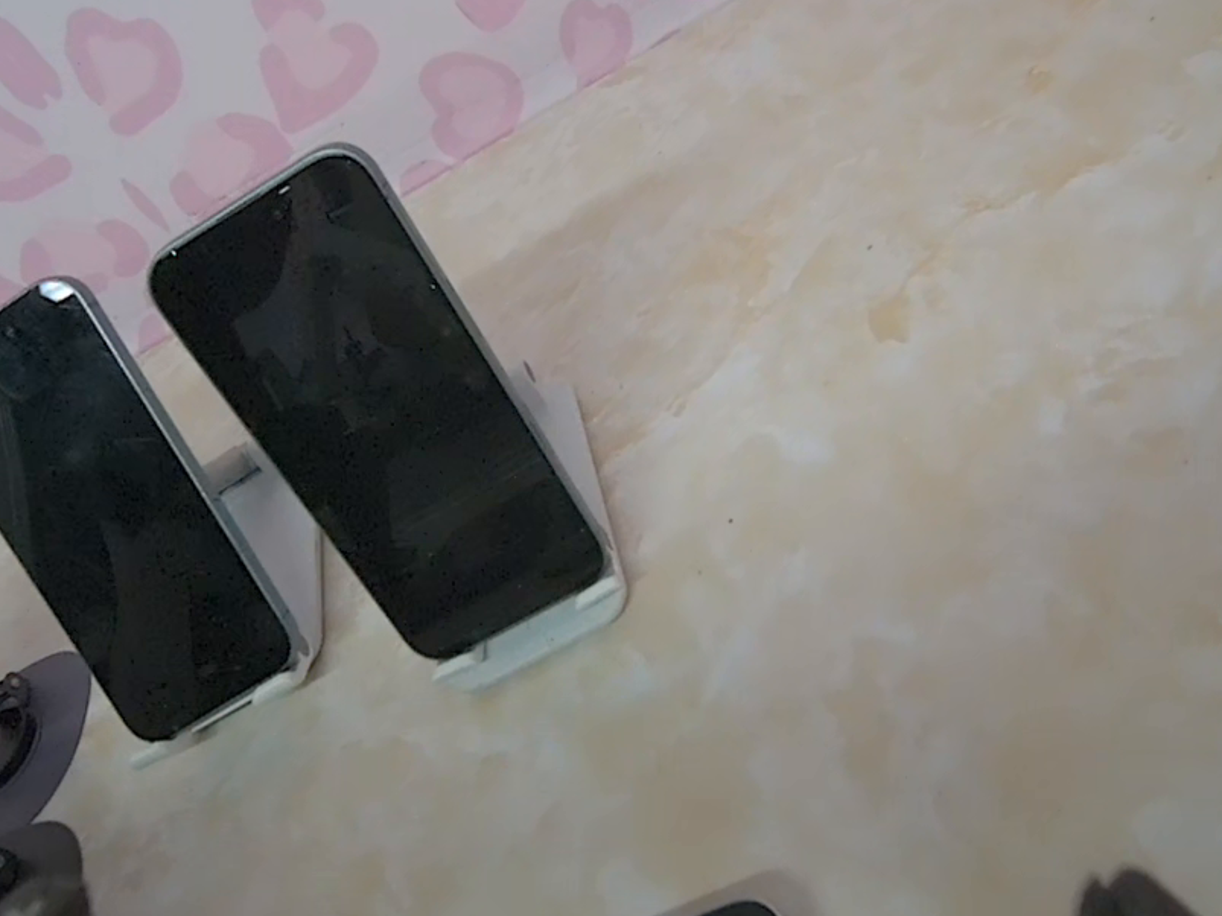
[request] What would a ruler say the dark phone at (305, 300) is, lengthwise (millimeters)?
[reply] 143 millimeters
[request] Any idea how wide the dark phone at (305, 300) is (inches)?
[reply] 2.7 inches
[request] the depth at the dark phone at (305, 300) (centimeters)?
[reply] 28.0 centimeters
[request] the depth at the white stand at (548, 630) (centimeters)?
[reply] 32.2 centimeters
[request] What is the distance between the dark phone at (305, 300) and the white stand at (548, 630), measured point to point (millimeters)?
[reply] 122 millimeters
